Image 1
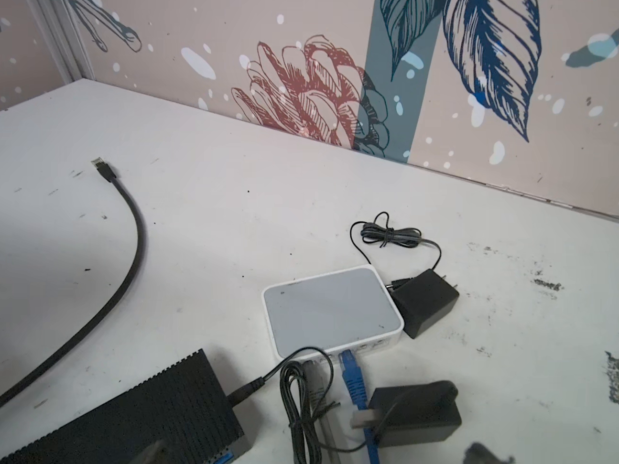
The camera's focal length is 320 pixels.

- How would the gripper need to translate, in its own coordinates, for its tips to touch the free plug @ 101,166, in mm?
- It needs 257 mm left, 22 mm up and 347 mm forward.
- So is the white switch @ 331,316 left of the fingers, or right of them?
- I'm going with right.
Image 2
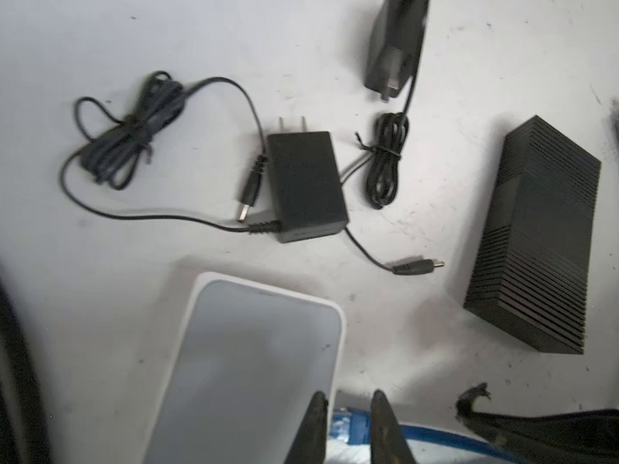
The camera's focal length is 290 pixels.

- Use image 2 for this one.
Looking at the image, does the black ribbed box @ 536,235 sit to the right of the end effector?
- yes
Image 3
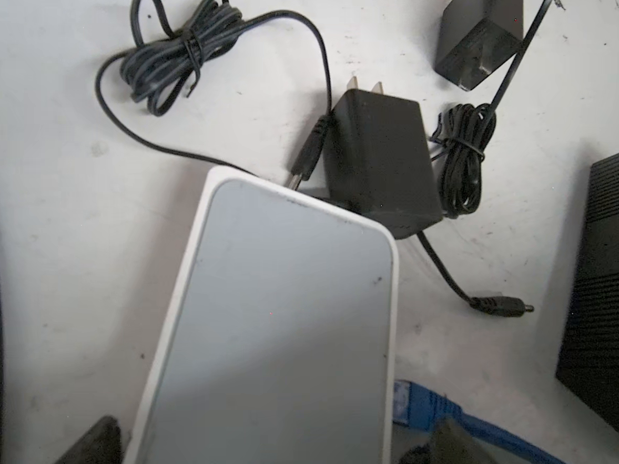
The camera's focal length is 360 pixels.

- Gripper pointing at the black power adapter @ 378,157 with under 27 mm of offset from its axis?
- no
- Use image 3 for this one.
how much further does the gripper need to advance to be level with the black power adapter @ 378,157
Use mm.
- The black power adapter @ 378,157 is 64 mm ahead.
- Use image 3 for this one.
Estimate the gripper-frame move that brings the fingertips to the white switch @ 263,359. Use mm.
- The white switch @ 263,359 is 2 mm left, 16 mm up and 9 mm forward.
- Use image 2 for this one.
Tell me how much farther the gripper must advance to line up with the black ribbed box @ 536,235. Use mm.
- 101 mm forward.
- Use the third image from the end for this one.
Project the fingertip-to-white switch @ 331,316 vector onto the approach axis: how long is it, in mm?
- 150 mm ahead.
